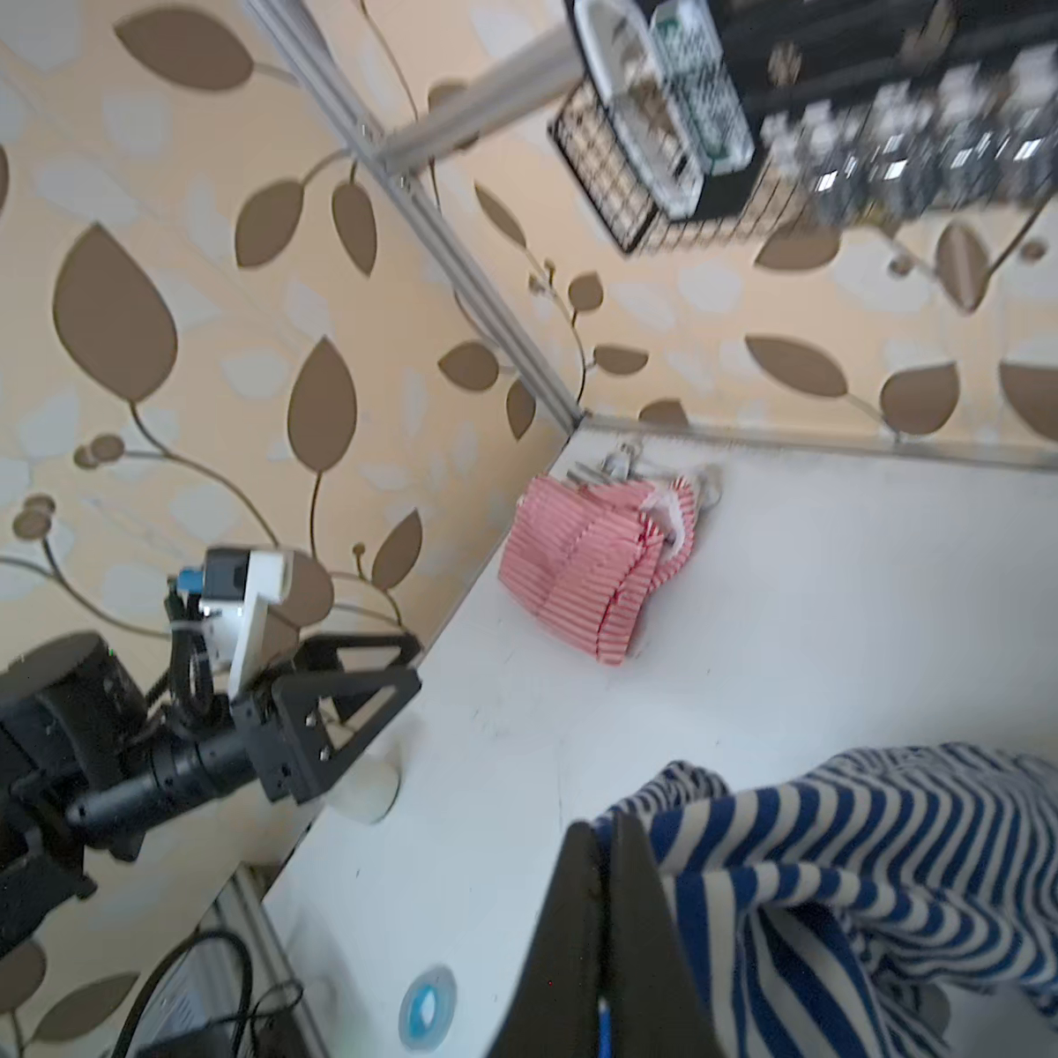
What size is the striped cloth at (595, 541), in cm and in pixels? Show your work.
True size ≈ 18.7 cm
Edge pixels: (543, 624), (633, 481)
Apparent size = √((633 - 543)² + (624 - 481)²) = 169 px
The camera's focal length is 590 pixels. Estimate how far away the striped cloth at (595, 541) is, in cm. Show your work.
Distance = focal length · true size / apparent size = 590 · 18.7 / 169 = 65.3 cm
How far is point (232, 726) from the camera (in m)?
0.36
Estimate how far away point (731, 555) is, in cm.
62.3
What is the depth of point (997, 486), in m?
0.51
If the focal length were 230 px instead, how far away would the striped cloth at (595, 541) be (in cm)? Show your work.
Distance = focal length · true size / apparent size = 230 · 18.7 / 169 = 25.4 cm
